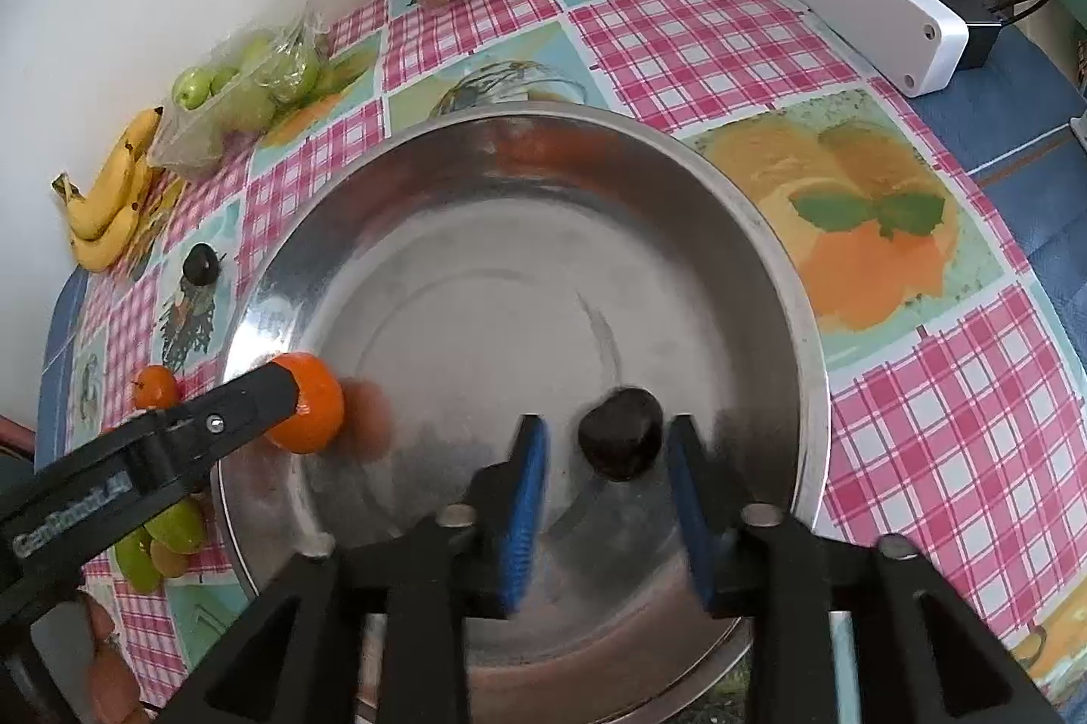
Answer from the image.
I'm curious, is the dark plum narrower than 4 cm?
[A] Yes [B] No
A
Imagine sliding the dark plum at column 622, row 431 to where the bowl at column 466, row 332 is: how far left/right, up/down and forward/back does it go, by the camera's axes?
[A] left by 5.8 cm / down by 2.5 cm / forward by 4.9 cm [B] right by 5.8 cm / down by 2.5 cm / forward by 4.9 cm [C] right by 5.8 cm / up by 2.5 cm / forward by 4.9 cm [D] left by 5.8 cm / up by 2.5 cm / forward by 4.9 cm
D
